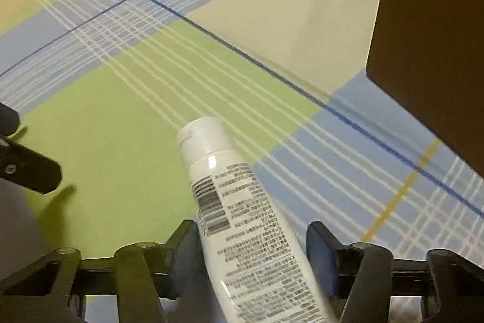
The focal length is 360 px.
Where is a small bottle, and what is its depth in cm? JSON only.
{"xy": [263, 281], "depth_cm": 12.3}
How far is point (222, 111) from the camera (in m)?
0.220
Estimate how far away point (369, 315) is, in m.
0.063
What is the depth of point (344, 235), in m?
0.169
